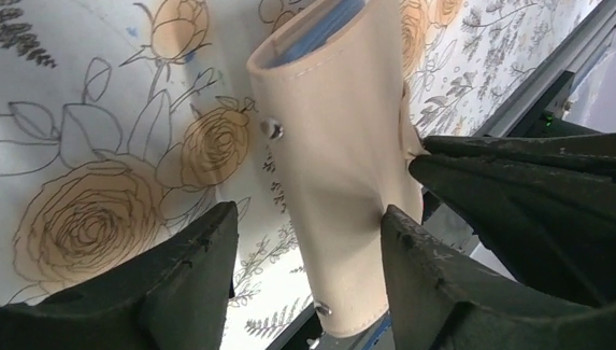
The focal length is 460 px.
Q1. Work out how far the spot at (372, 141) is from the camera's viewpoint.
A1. About 13.8 cm.

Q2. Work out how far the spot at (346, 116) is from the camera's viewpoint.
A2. About 12.7 cm.

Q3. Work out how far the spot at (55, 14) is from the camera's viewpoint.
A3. About 9.3 cm.

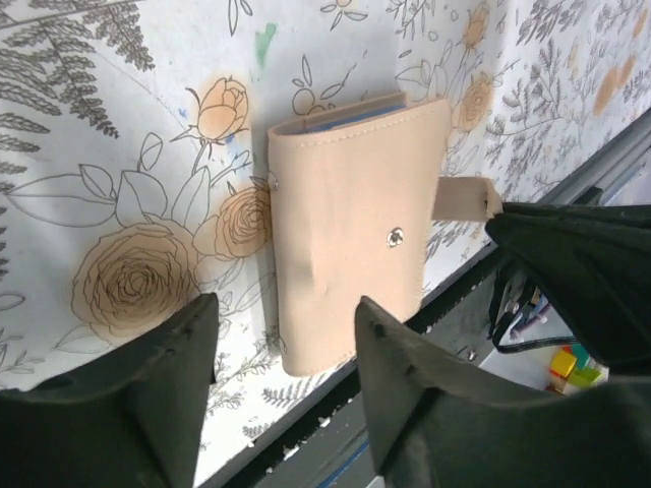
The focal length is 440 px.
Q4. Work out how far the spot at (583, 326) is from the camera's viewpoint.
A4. About 19.2 cm.

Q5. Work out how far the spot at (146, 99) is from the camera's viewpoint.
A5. About 10.8 cm.

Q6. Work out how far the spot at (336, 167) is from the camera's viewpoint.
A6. About 12.6 cm.

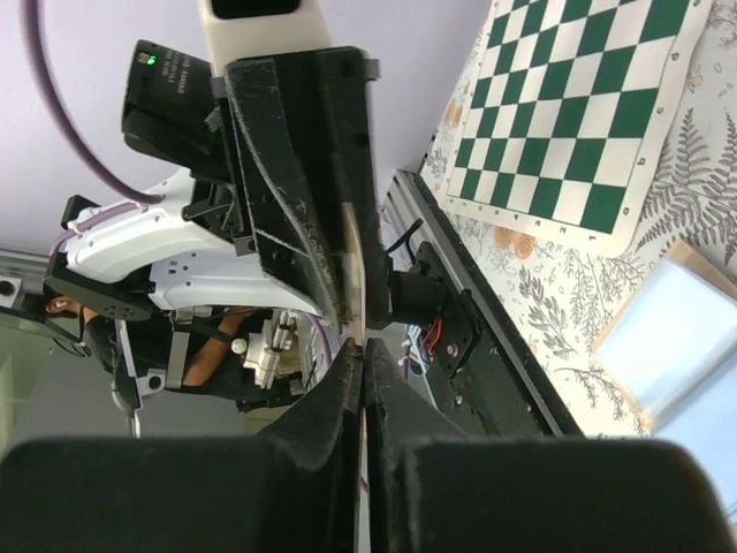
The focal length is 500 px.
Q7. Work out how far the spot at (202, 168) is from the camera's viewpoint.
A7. About 31.7 cm.

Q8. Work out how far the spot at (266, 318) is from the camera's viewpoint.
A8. About 153.9 cm.

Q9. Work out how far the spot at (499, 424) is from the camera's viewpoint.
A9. About 46.7 cm.

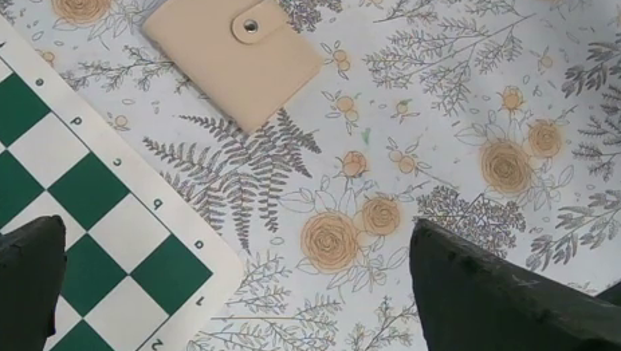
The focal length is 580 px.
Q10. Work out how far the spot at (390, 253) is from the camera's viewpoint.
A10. About 39.9 cm.

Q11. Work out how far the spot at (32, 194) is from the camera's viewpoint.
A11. About 33.9 cm.

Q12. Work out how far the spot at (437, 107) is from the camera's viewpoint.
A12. About 43.3 cm.

